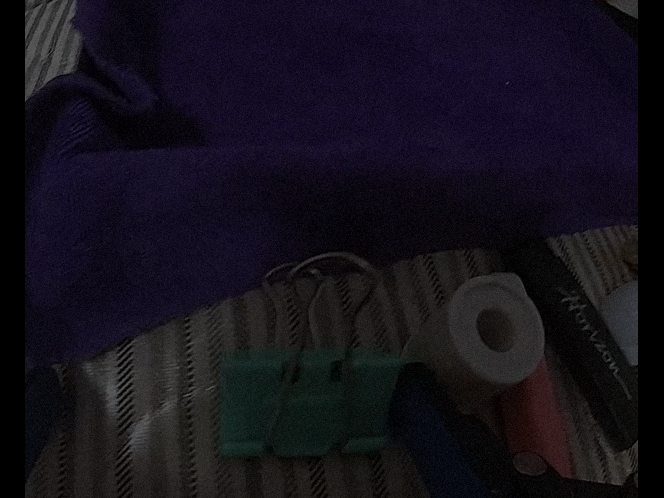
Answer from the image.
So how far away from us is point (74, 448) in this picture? 9.5 centimeters
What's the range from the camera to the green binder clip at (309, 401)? 10.3 centimeters
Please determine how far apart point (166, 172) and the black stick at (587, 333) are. 13.6 centimeters
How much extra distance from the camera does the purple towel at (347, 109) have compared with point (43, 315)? 8.0 centimeters
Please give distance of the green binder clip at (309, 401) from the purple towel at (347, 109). 11.9 centimeters
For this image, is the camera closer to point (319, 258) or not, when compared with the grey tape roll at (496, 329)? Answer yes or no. No
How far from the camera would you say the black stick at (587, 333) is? 13.6 centimeters
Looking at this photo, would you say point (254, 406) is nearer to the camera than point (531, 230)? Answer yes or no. Yes
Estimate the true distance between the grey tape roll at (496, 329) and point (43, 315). 11.4 centimeters
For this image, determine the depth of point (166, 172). 10.3 centimeters
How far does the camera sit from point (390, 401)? 10.9 centimeters
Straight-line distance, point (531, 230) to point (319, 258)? 8.1 centimeters
